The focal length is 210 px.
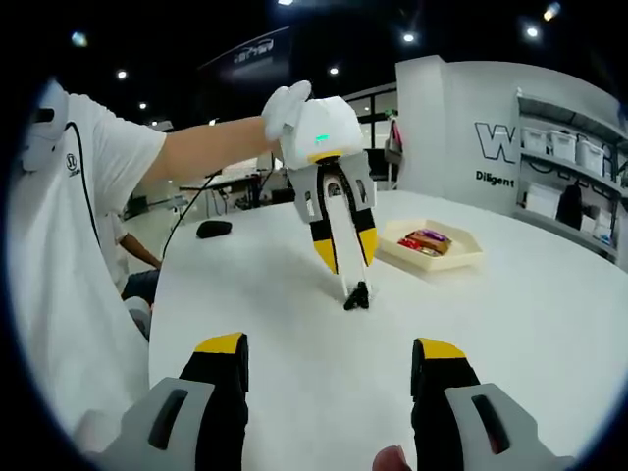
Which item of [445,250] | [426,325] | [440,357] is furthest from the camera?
[445,250]

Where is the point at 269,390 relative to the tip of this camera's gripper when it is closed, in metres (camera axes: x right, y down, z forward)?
(-0.056, 0.059, 0.002)

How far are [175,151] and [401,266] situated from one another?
400 millimetres

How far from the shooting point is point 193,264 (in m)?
0.329

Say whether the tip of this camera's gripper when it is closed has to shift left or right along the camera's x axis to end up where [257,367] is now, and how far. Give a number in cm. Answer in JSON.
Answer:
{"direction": "left", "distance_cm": 7.1}

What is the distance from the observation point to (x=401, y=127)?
2.358 m

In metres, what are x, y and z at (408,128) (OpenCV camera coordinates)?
(1.096, -1.558, 2.277)

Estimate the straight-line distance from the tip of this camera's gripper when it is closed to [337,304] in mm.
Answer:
108

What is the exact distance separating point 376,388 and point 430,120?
111.35 inches

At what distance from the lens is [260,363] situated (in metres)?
0.154

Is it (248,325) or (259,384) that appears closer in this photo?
(259,384)

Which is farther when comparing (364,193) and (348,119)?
(364,193)

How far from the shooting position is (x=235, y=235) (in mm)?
474

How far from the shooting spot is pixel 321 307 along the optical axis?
0.754 ft

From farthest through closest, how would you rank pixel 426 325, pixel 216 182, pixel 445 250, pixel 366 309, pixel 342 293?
pixel 216 182 > pixel 445 250 > pixel 342 293 > pixel 366 309 > pixel 426 325

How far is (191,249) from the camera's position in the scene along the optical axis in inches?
15.41

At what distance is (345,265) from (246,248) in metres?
0.239

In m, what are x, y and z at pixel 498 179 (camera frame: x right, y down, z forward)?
(2.057, -0.789, 1.730)

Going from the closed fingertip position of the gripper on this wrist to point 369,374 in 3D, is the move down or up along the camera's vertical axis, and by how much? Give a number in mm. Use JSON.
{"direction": "down", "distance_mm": 51}

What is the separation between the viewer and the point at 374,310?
0.221 m

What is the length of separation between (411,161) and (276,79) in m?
2.306

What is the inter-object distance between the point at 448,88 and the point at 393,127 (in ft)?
3.255

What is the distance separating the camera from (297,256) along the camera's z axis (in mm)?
355

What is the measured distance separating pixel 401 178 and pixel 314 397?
288.2 centimetres

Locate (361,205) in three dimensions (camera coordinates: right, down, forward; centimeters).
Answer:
(3.8, -4.3, 21.8)

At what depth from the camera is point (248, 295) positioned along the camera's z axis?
0.820ft

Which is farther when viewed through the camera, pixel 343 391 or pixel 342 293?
pixel 342 293
